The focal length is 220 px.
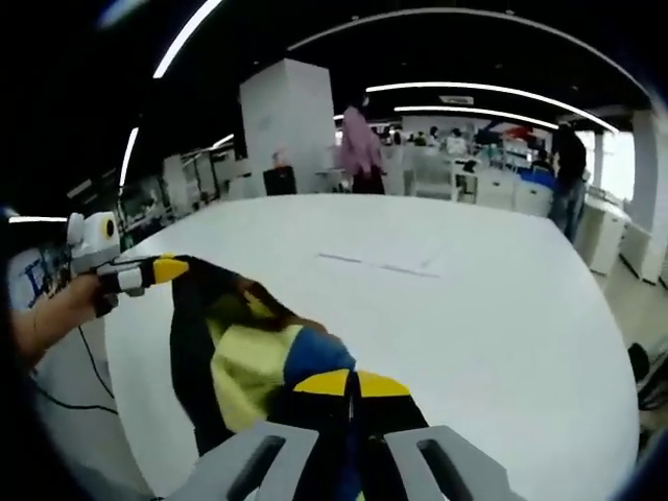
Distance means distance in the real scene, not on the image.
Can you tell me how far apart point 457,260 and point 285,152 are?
9.173 feet

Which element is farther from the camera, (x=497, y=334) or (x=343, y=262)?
(x=343, y=262)

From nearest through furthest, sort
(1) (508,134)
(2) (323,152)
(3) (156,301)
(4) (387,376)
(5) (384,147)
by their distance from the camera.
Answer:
(4) (387,376), (3) (156,301), (5) (384,147), (2) (323,152), (1) (508,134)

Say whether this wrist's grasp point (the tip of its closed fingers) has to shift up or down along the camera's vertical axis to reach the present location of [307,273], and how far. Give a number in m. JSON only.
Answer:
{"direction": "up", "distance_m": 0.045}

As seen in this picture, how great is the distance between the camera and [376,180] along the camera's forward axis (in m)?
1.789

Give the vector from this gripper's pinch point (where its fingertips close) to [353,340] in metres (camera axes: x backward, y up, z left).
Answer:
(-0.168, -0.044, 0.001)

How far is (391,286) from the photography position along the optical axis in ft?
1.291

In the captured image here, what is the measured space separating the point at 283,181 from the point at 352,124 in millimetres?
1299

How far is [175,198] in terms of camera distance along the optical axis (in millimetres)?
3788

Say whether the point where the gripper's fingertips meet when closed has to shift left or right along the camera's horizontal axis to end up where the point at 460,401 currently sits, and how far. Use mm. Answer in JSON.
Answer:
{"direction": "right", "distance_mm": 116}

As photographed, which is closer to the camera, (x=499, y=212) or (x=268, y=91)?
(x=499, y=212)

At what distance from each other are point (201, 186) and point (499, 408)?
5.840m

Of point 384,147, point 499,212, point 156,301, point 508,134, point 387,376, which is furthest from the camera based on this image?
point 508,134

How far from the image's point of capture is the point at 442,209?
30.13 inches

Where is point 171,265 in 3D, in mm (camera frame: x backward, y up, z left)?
(-195, 4, 198)

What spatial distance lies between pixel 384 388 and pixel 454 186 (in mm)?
2250

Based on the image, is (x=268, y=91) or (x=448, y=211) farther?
(x=268, y=91)

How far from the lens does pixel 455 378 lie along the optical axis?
0.714 feet

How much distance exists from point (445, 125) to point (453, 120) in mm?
290

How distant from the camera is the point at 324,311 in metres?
0.355

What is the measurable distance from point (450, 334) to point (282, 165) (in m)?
2.915

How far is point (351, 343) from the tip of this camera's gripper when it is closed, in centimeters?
17.0

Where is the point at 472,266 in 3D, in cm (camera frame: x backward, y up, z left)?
(-41.4, 0.5, -26.6)

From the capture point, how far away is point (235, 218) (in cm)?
100.0

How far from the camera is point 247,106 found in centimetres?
241.5

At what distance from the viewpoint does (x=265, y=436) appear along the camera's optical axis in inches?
2.00

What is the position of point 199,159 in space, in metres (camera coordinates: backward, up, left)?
(-3.848, 2.551, 3.390)
